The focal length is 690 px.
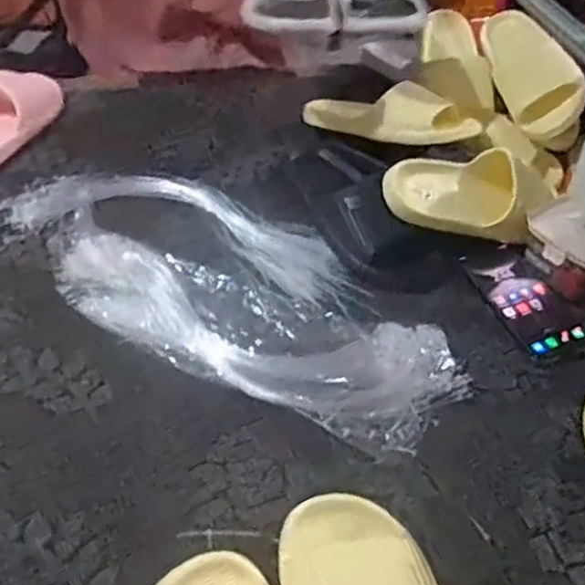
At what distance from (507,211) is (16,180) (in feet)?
1.947

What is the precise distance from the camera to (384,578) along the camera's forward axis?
1.664 feet

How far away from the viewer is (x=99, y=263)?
736 mm

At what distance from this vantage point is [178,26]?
3.565ft

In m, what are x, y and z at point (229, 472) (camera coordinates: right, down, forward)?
(-0.052, 0.149, 0.597)

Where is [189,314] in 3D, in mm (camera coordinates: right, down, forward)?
(-102, 20, 700)

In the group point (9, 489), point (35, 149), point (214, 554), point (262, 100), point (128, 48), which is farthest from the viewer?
point (128, 48)

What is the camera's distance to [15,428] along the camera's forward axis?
0.619 metres

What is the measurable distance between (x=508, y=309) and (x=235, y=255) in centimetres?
30.4

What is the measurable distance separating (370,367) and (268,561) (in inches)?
7.75

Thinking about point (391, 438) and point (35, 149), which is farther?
point (35, 149)

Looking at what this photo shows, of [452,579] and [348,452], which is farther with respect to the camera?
[348,452]

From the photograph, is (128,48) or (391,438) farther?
(128,48)

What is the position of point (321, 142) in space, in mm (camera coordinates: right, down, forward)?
(40, -202, 904)

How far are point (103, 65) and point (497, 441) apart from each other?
34.53 inches

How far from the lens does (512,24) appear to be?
0.926m

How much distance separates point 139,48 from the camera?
111.3 centimetres

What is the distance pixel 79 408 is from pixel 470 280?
424 millimetres

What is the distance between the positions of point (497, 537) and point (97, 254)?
1.567 feet

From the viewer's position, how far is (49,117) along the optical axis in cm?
92.6

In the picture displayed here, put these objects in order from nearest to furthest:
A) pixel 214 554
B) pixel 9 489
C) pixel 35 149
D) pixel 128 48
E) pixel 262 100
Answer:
pixel 214 554
pixel 9 489
pixel 35 149
pixel 262 100
pixel 128 48

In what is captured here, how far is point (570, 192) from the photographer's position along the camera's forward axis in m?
0.818

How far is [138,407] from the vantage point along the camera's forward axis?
0.628 metres
